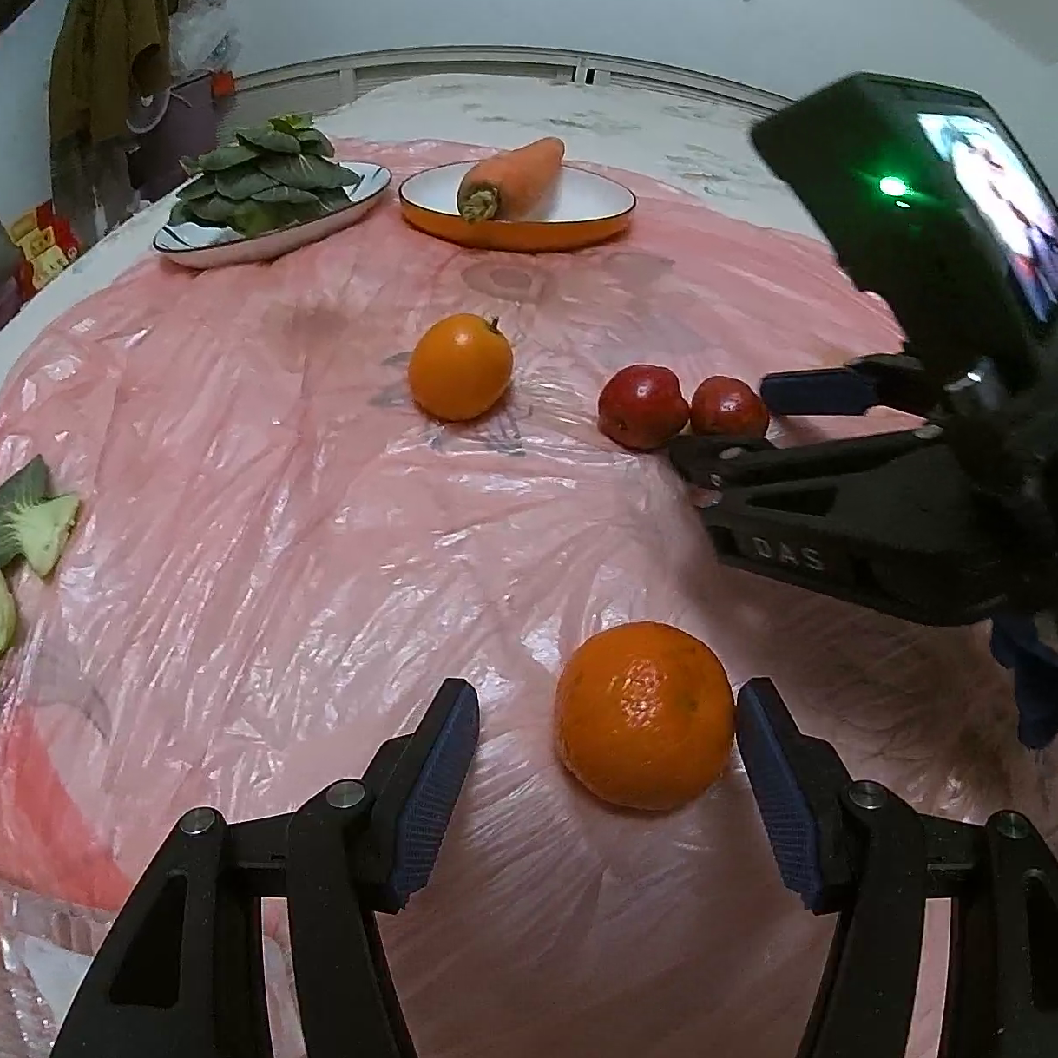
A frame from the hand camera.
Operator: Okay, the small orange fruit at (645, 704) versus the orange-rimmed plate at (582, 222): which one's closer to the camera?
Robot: The small orange fruit is nearer.
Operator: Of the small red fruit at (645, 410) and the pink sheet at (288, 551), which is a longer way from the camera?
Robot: It's the small red fruit.
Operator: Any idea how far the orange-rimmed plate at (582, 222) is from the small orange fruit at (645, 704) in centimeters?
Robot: It's about 29.8 centimetres.
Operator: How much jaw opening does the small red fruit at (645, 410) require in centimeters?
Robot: Something like 3.4 centimetres.
